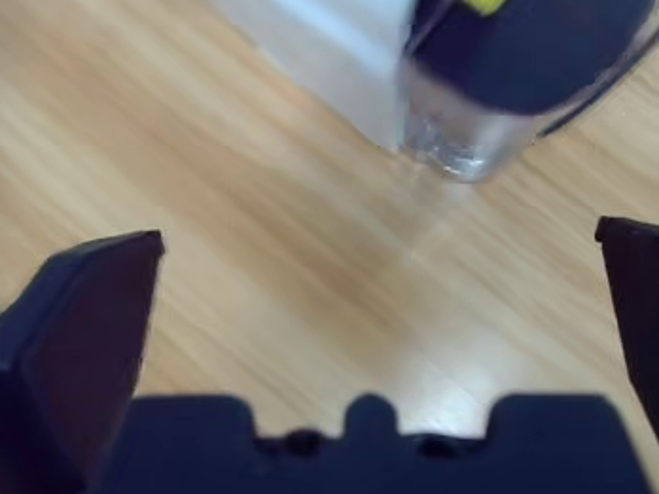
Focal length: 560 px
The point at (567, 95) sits 215 millimeters from the camera.
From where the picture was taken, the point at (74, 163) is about 420 millimeters away.
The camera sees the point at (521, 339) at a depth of 371 millimeters.
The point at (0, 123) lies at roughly 429 millimeters from the camera.
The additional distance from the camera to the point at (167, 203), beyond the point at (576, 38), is 193 millimeters.
